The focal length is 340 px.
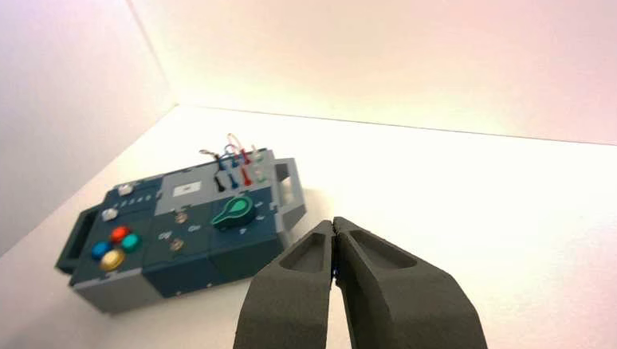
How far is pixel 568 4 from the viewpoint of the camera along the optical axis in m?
0.492

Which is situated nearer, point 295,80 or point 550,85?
point 550,85

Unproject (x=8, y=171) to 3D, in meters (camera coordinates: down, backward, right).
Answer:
(-0.006, -0.679, -0.598)

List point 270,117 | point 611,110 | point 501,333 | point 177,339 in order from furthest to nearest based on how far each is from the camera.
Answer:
point 270,117, point 611,110, point 177,339, point 501,333

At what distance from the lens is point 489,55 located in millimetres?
587

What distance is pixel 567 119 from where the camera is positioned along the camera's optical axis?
60.2 cm

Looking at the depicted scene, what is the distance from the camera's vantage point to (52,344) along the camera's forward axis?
0.522m

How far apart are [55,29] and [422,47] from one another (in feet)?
2.495

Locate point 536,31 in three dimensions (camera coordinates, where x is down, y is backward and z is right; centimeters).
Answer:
(-23.1, -53.2, 36.8)

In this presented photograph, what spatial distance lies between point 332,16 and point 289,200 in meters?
0.371

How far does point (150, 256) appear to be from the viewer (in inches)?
19.68

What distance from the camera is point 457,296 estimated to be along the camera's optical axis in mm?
74

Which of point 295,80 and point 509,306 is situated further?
point 295,80

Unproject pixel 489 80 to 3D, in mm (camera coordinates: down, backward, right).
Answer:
(-176, -617, 335)

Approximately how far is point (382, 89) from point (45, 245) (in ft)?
2.513

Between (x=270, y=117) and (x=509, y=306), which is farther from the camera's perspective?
(x=270, y=117)

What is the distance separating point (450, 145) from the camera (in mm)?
683

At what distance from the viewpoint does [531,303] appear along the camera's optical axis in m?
0.432

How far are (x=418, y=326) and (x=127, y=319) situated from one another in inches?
22.98

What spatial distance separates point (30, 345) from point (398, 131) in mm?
758

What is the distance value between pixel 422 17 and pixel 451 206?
33.8 centimetres

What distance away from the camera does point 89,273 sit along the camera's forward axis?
1.627ft

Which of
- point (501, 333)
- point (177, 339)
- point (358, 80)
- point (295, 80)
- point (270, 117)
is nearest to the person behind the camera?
point (501, 333)
